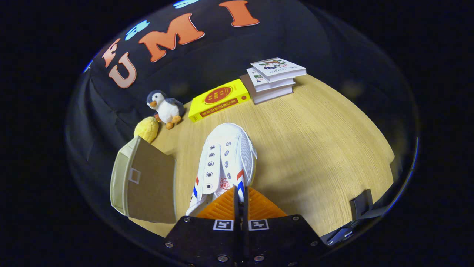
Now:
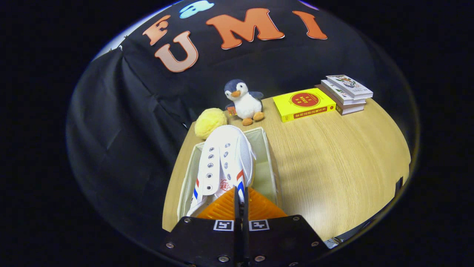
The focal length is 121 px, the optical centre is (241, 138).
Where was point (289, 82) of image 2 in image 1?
[217, 78]
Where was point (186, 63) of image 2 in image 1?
[129, 79]
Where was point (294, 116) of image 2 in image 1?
[202, 115]
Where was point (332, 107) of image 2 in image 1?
[245, 97]
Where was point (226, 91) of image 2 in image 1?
[147, 103]
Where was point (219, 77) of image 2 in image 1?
[156, 86]
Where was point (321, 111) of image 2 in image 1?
[230, 104]
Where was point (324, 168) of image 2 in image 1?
hidden
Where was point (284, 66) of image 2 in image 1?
[208, 64]
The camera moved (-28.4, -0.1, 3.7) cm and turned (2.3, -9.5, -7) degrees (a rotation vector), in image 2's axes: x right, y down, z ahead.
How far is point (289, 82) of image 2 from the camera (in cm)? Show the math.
Match in image 1: (217, 78)
Lens distortion: too large to triangulate
Depth by eye: about 63.5 cm
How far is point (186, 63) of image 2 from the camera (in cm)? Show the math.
Match in image 1: (129, 79)
Lens distortion: too large to triangulate
Depth by eye: about 57.4 cm
